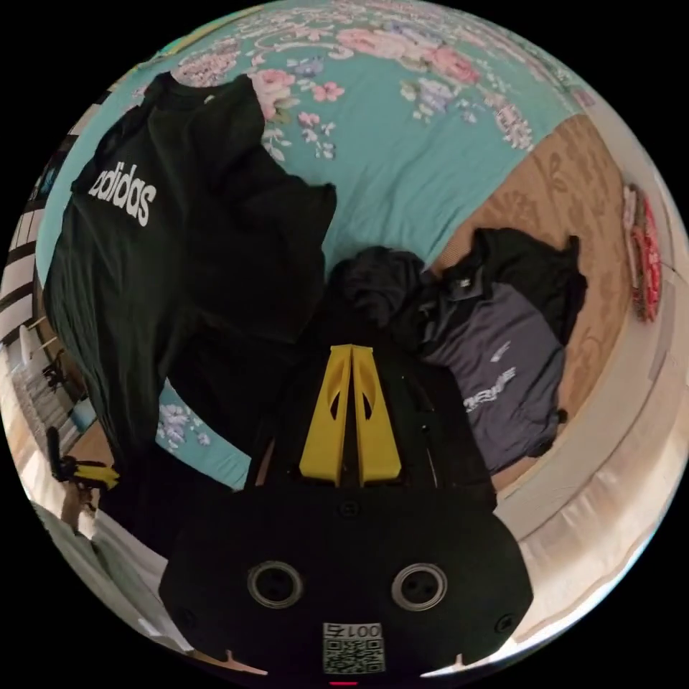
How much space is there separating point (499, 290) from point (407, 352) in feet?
0.64

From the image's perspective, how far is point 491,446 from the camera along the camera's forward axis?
16.04 inches

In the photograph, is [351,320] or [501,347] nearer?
[351,320]

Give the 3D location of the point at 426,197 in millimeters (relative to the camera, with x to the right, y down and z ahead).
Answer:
(105, -199, 206)

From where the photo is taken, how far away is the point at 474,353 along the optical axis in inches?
11.26

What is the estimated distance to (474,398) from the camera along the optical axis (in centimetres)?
32.7

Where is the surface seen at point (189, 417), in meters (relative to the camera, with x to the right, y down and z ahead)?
(-0.280, 0.120, 0.282)

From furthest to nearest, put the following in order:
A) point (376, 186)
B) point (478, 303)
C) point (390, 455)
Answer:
point (478, 303), point (376, 186), point (390, 455)

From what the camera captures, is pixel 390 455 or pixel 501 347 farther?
pixel 501 347

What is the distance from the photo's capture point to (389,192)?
20.3 cm

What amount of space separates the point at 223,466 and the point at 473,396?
50.8 centimetres

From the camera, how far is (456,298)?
0.23 m

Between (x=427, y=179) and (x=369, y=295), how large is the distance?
0.599 ft

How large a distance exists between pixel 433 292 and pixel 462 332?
3.16 inches

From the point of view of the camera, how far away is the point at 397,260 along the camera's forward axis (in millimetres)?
224

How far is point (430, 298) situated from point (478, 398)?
0.23 metres

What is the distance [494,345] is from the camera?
0.30 metres

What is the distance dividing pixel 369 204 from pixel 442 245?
0.368ft

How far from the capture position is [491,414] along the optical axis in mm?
355

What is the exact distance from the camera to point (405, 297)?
23.6cm

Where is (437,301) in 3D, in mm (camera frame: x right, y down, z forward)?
(120, -64, 245)

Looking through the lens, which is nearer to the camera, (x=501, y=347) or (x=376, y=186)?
(x=376, y=186)

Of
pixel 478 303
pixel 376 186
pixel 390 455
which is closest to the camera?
pixel 390 455
